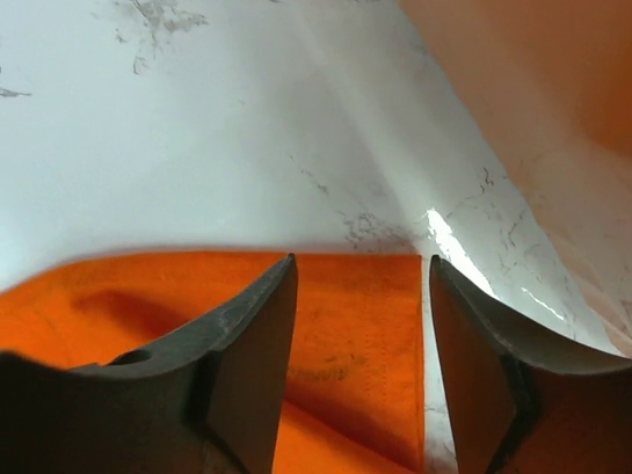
Please find the distance between the orange cloth at (351, 418) and the gripper's fingertips. Use meters. No need to be exact.
0.08
